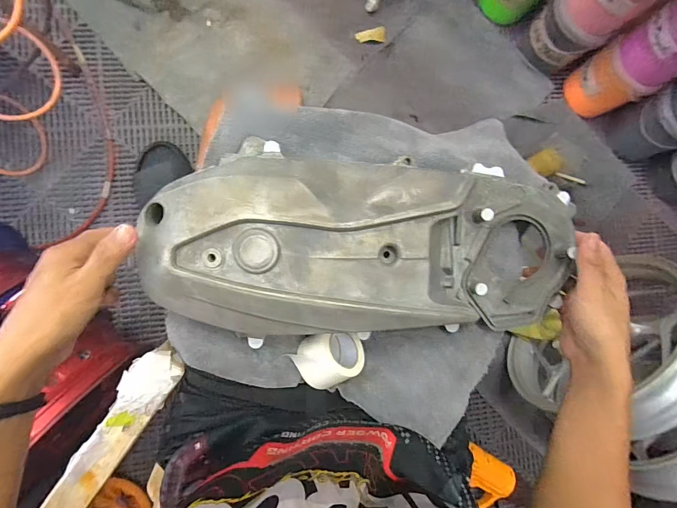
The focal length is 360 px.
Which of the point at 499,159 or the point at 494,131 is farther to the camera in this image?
the point at 494,131

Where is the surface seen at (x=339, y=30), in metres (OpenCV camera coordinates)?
(0.003, -0.561, 0.908)

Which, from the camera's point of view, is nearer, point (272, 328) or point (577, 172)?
point (272, 328)

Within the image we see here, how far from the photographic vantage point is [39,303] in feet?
0.86

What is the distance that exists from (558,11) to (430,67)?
0.971 feet

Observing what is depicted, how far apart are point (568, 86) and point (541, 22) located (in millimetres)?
184

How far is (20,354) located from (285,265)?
0.653 ft

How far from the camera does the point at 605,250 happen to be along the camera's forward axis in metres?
0.37

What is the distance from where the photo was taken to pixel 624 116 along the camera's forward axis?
92.9cm

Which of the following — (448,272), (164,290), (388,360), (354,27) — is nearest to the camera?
(164,290)

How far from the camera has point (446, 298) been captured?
1.238 ft

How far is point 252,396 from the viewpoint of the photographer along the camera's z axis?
14.89 inches

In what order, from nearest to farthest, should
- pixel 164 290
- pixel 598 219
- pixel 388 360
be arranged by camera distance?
pixel 164 290, pixel 388 360, pixel 598 219

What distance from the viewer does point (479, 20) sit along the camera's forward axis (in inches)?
37.97

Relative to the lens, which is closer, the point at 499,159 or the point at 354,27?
the point at 499,159

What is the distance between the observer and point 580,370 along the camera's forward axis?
361 mm

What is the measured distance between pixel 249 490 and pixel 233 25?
3.046 ft

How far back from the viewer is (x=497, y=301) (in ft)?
1.25

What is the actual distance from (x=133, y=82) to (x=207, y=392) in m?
0.76

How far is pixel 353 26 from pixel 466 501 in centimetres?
99.0

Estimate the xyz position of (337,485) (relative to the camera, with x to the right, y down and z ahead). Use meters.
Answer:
(0.000, 0.166, 0.258)

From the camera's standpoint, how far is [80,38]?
2.610ft

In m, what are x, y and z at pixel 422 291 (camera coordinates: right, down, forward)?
(0.079, 0.036, 0.340)
